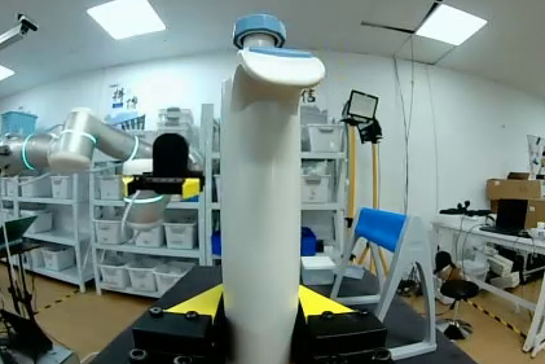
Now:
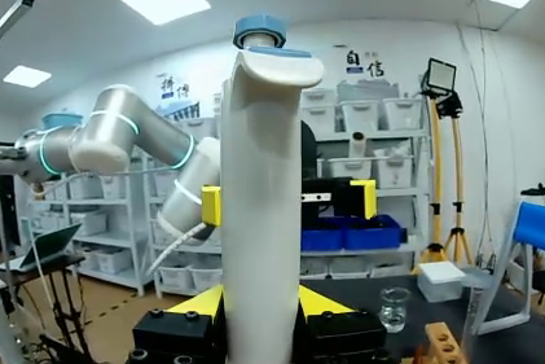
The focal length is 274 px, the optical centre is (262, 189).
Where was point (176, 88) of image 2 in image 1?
[126, 100]
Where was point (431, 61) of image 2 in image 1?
[353, 93]
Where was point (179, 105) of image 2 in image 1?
[127, 116]
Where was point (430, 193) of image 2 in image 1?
[345, 209]
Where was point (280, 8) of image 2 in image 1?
[227, 34]
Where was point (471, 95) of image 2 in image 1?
[399, 122]
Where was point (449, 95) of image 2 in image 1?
[370, 122]
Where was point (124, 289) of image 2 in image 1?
[67, 285]
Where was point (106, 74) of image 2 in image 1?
[62, 79]
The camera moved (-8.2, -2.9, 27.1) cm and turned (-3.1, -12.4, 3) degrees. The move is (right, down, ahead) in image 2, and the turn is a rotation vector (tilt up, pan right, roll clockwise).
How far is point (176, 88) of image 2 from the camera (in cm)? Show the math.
In image 1: (126, 100)
Lens distortion: too large to triangulate
Depth by eye ≈ 278.4 cm
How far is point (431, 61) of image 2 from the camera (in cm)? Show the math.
In image 1: (353, 93)
Lens distortion: too large to triangulate
Depth by eye ≈ 138.9 cm
